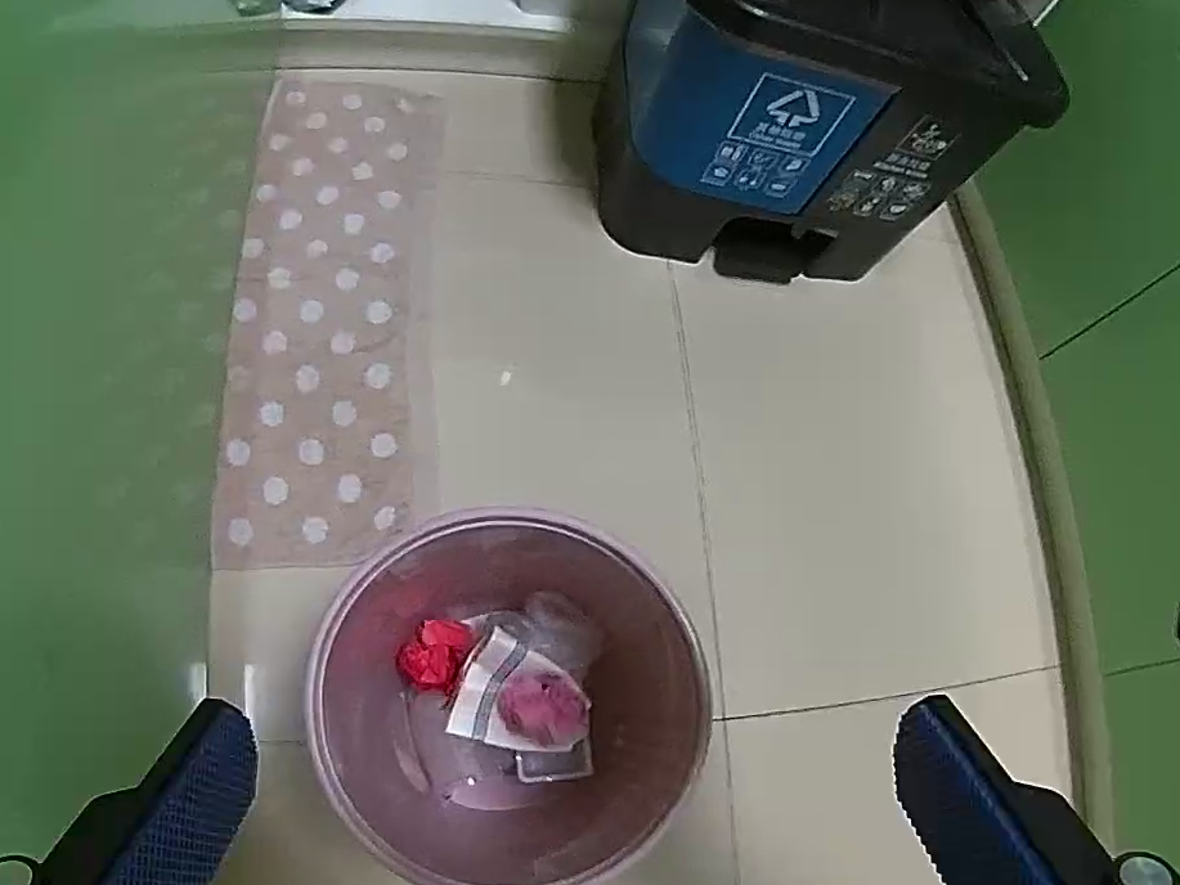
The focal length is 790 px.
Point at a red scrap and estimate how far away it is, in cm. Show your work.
Location: (431, 651)
Endpoints: (417, 692), (447, 618)
Apparent size = sqrt((447 - 417)**2 + (692 - 618)**2) = 80 px
Real size ~ 5.8 cm
Depth = focal length * real size / apparent size = 790 * 5.8 / 80 = 57.3 cm
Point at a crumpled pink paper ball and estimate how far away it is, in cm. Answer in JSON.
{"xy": [546, 706], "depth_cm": 55.6}
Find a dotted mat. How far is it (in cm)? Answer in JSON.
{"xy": [330, 317], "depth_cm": 74.7}
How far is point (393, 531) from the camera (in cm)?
70.0
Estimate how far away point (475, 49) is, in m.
0.853
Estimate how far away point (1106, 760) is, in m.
0.736
